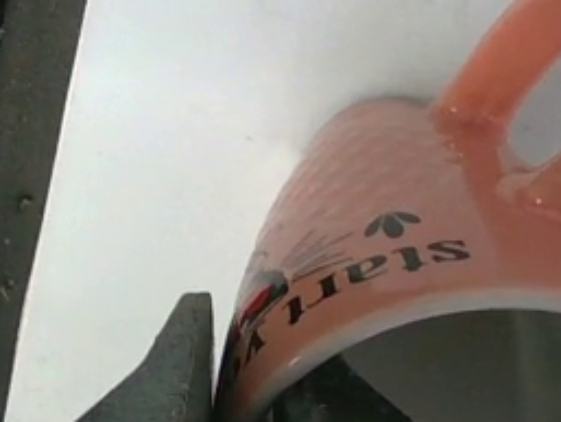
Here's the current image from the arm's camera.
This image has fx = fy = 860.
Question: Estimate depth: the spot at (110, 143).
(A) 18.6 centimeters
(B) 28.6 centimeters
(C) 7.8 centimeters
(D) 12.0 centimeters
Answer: A

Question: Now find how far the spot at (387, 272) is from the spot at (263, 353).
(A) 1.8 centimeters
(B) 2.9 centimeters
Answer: A

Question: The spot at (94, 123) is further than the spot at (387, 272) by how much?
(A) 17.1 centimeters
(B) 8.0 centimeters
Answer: B

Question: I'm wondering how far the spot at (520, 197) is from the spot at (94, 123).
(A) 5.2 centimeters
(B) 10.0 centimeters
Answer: B

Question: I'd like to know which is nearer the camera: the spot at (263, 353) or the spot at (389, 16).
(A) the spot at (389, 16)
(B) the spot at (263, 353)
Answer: B

